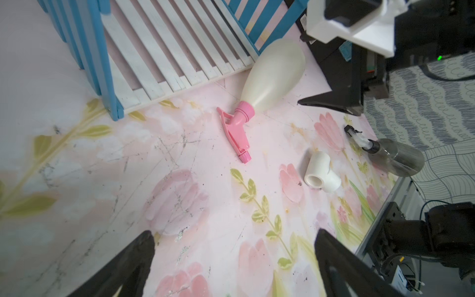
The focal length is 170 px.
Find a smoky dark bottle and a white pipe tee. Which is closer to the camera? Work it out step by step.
Smoky dark bottle: at (396, 156), depth ≈ 42.4 cm
White pipe tee: at (321, 172), depth ≈ 29.7 cm
Comparison: 29.7 < 42.4
Closer to the camera: white pipe tee
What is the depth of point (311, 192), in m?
0.316
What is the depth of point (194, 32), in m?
0.284
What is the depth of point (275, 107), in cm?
34.9
